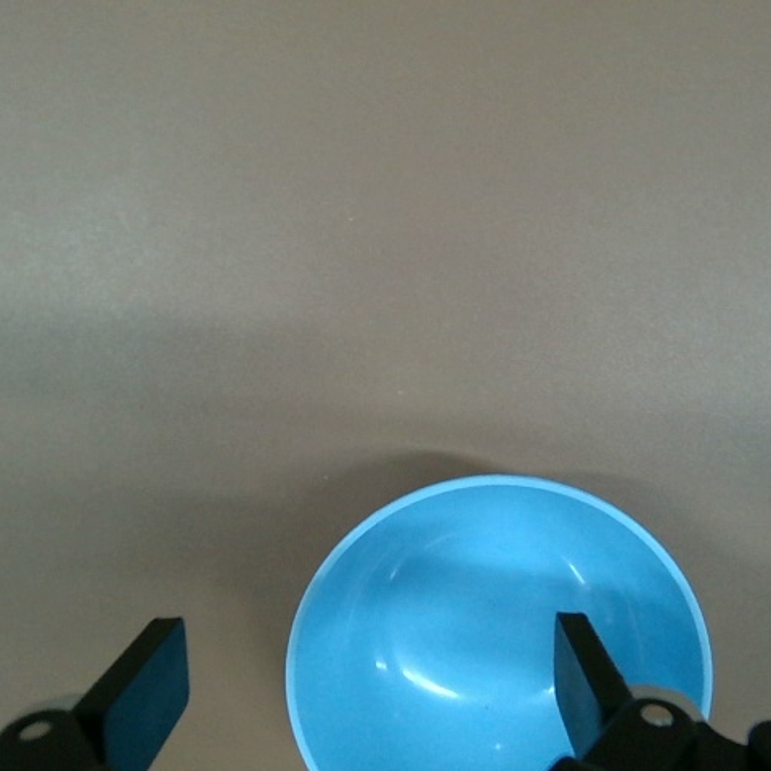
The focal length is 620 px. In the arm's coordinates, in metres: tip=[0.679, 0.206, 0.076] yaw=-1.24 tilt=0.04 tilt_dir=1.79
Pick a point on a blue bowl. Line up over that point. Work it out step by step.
Blue bowl: at (420, 654)
Where the gripper would land: (391, 551)
Offset right in the image ≈ 0.009 m
Offset up in the image ≈ -0.047 m
Image right, in the arm's axes = (cos(yaw), sin(yaw)) = (cos(-1.24), sin(-1.24)) = (0.325, -0.946)
Image up, in the arm's axes = (-sin(yaw), cos(yaw)) = (0.946, 0.325)
Move = offset right × image right + offset up × image up = 0.009 × (0.325, -0.946) + (-0.047) × (0.946, 0.325) = (-0.042, -0.024) m
New position = tip + move = (0.679, 0.206) + (-0.042, -0.024) = (0.637, 0.182) m
Length of the move = √((-0.042)² + (-0.024)²) = 0.048 m
Lined up before moving (within 0.02 m)? 0.048 ≥ 0.02, so no
